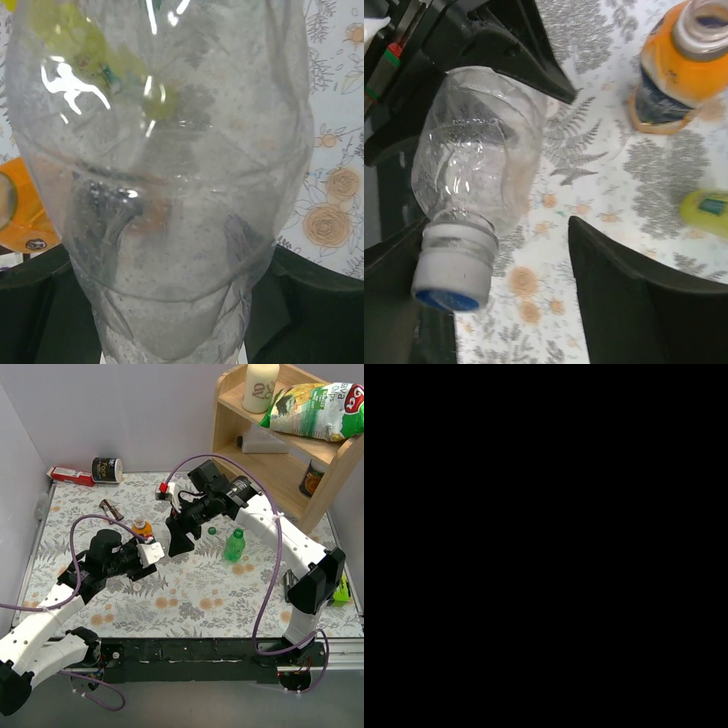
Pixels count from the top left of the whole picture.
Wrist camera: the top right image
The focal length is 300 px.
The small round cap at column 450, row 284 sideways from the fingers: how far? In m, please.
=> Left by 0.017 m
